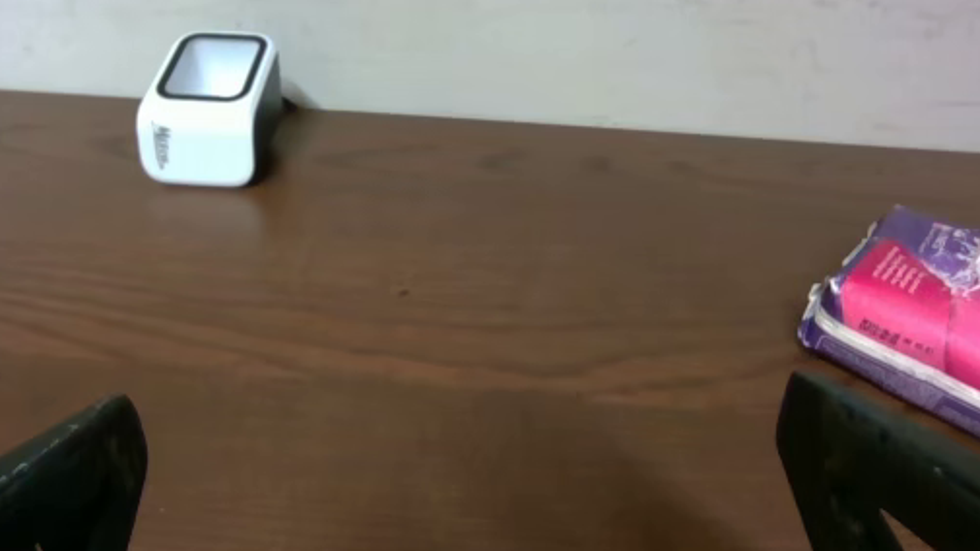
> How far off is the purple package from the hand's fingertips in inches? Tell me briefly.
My estimate: 12.7 in.
